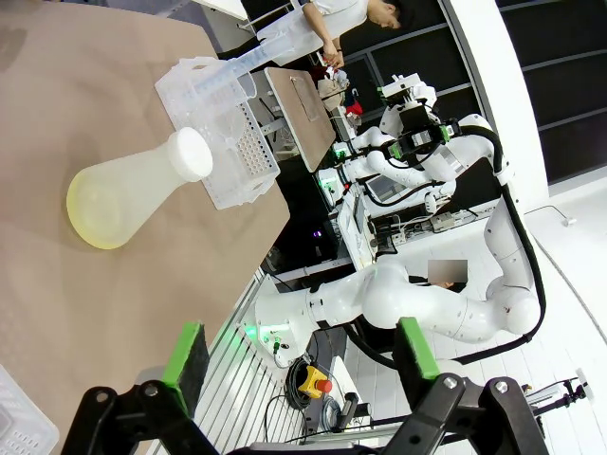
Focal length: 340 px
closest between the spot at pixel (290, 72) and the spot at pixel (419, 299) = The spot at pixel (419, 299).
depth at the flask at (134, 194) = 1.0 ft.
3D dist the spot at pixel (83, 59) to the flask at (134, 194) = 0.9 ft.
